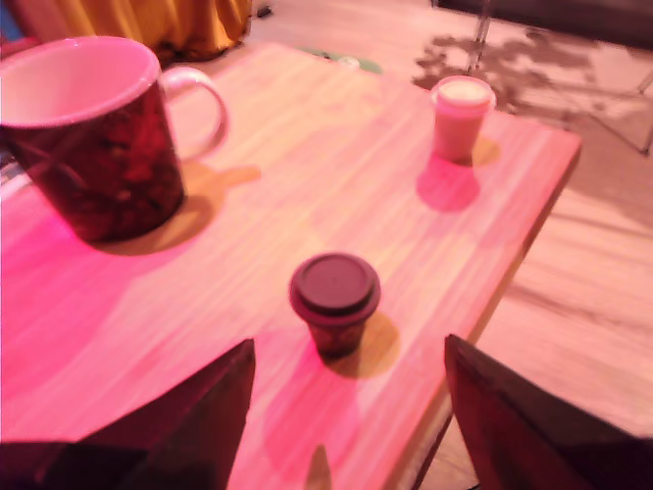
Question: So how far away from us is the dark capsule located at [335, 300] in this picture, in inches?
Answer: 7 inches from the camera.

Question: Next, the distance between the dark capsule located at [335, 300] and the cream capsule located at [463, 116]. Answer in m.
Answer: roughly 0.15 meters

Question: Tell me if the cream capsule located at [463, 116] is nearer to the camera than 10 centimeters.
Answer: no

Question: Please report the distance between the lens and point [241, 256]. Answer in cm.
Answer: Roughly 24 centimeters from the viewpoint.

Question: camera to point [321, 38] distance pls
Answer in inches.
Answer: It's 78 inches away.

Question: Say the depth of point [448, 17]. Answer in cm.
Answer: About 212 centimeters from the camera.

